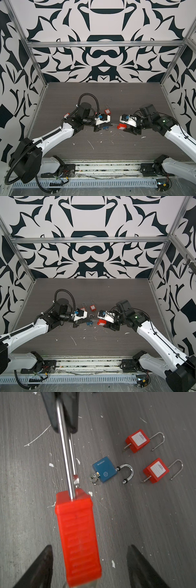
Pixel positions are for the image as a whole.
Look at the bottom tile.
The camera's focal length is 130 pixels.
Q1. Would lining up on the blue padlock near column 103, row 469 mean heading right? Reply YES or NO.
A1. YES.

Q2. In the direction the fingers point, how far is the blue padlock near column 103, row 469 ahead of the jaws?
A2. 8.1 inches.

